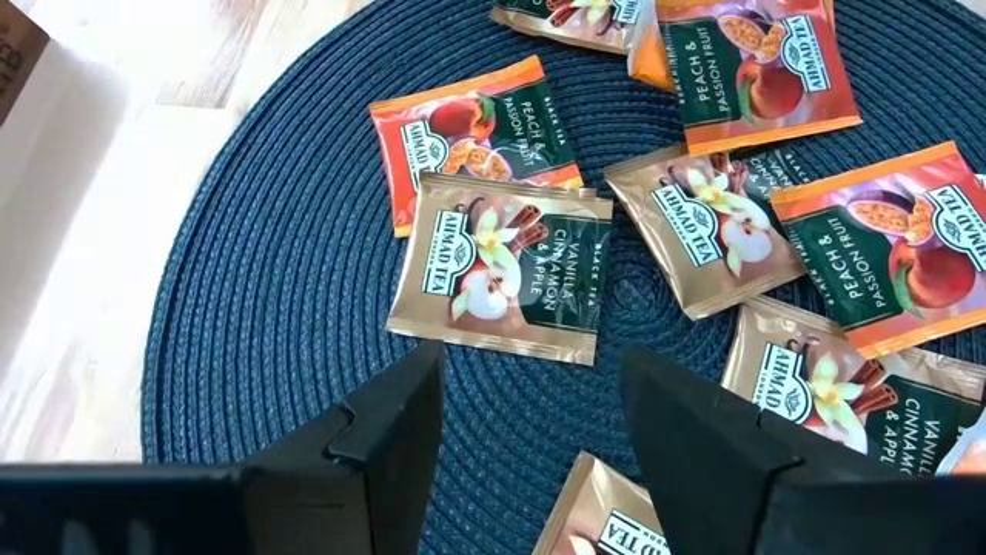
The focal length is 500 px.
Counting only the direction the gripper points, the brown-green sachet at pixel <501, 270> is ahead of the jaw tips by 8 centimetres.
